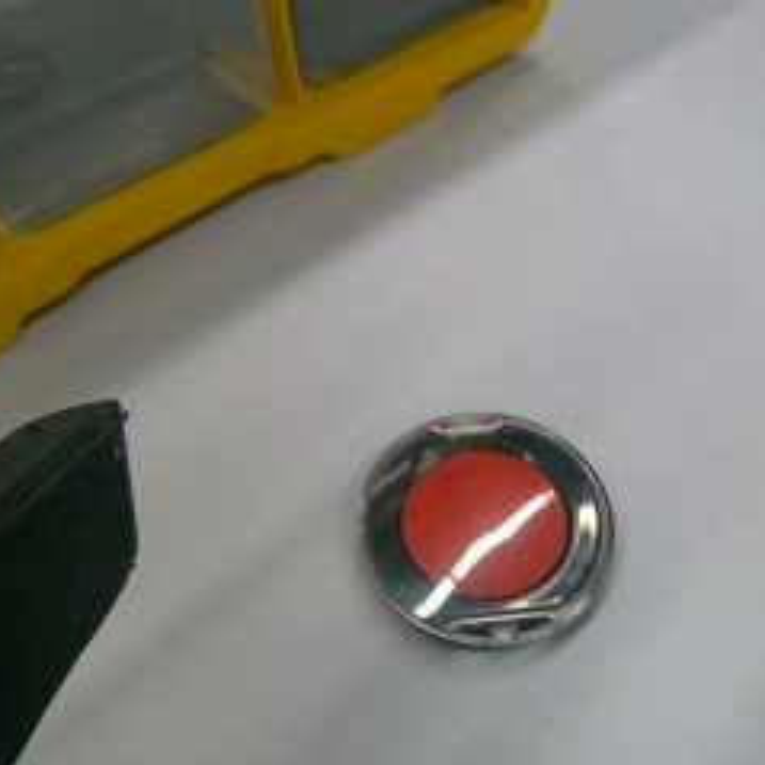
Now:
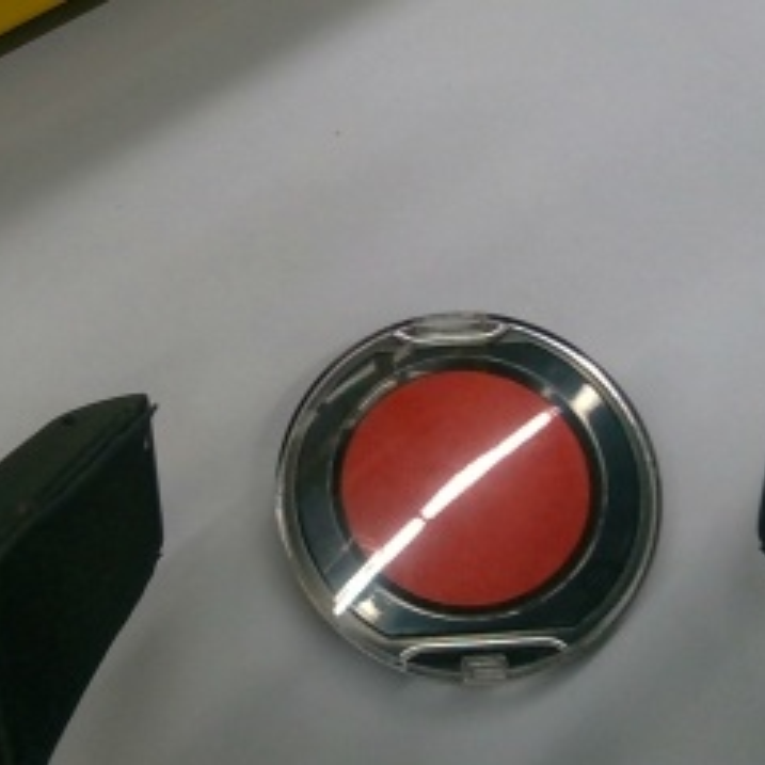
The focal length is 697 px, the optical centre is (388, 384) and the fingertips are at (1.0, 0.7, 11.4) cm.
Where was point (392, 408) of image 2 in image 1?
[433, 476]
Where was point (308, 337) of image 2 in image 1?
[374, 435]
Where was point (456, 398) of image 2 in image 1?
[476, 468]
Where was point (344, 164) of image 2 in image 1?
[387, 320]
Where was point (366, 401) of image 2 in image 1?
[416, 473]
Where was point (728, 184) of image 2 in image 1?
[653, 325]
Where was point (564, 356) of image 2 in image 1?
[546, 439]
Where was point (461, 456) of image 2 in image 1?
[481, 504]
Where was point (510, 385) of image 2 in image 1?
[511, 458]
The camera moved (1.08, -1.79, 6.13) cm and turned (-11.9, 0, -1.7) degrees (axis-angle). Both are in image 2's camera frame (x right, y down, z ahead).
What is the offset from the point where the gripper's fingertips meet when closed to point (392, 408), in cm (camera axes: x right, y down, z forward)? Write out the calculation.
Match in image 1: (433, 476)
Lens distortion: small
Without the rotation = (433, 476) rotated by (11.9, 0, 1.7) degrees = (432, 332)
Shift in y = 332 - 408 = -76 px
Pixels from centre = 332 - 384 = -52 px
Depth = (focal length * move down - pixels from centre * move ahead) / shift = (697 * (-1.79) - (-52) * 6.13) / (-76) = (-1247.63 - (-318.76)) / (-76) = -928.87 / (-76) = 12.2 cm
Right of the camera = (x - centre x) * depth / focal length = (392 - 388) * 12.2 / 697 = 0.1 cm
Down from the camera = (y - centre y) * depth / focal length = (408 - 384) * 12.2 / 697 = 0.4 cm
From the fingertips = (right, down, depth) - fingertips = (0.1, 0.4, 12.2) - (1.0, 0.7, 11.4) = (-0.9, -0.3, 0.8) cm
If I closed now, would that point be between the fingertips? maybe
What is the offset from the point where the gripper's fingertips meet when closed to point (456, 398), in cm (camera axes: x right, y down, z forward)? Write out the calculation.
Match in image 1: (476, 468)
Lens distortion: small
Without the rotation = (476, 468) rotated by (11.9, 0, 1.7) degrees = (475, 325)
Shift in y = 325 - 398 = -73 px
Pixels from centre = 325 - 384 = -59 px
Depth = (focal length * move down - pixels from centre * move ahead) / shift = (697 * (-1.79) - (-59) * 6.13) / (-73) = (-1247.63 - (-361.67)) / (-73) = -885.96 / (-73) = 12.1 cm
Right of the camera = (x - centre x) * depth / focal length = (456 - 388) * 12.1 / 697 = 1.2 cm
Down from the camera = (y - centre y) * depth / focal length = (398 - 384) * 12.1 / 697 = 0.2 cm
From the fingertips = (right, down, depth) - fingertips = (1.2, 0.2, 12.1) - (1.0, 0.7, 11.4) = (0.2, -0.5, 0.7) cm
If I closed now, would that point be between the fingertips? maybe
